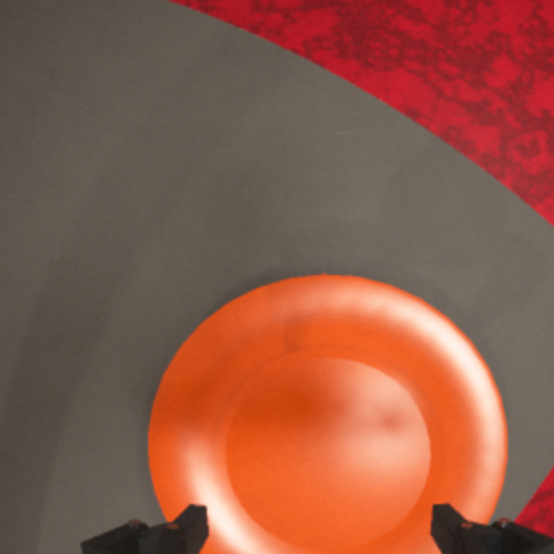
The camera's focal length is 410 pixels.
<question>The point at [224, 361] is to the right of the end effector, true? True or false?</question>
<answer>false</answer>
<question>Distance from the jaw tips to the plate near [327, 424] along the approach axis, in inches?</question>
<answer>3.4</answer>
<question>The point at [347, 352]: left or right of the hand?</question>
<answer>right</answer>
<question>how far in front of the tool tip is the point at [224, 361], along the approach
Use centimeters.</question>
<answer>8.0</answer>
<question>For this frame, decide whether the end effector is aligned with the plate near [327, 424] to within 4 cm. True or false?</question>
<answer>true</answer>
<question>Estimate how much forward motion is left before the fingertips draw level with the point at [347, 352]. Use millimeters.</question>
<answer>84</answer>
